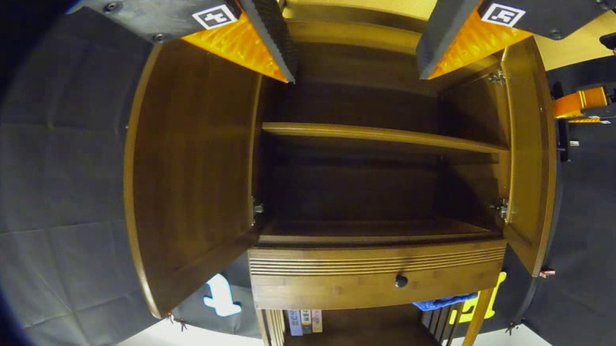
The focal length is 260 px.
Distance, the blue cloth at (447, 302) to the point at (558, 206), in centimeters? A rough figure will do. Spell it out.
seventy-seven centimetres

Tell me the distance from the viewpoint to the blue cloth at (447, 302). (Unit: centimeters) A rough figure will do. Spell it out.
forty-seven centimetres

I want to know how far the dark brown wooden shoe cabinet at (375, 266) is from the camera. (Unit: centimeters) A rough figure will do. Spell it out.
forty-three centimetres

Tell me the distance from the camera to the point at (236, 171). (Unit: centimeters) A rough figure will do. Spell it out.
thirty-six centimetres

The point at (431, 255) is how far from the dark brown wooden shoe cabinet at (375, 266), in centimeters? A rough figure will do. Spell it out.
twelve centimetres

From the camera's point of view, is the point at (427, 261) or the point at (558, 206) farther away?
the point at (558, 206)

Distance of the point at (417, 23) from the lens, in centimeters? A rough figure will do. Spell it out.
fifty-one centimetres

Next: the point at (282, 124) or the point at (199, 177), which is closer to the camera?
the point at (199, 177)

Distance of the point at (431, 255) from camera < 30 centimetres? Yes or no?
no

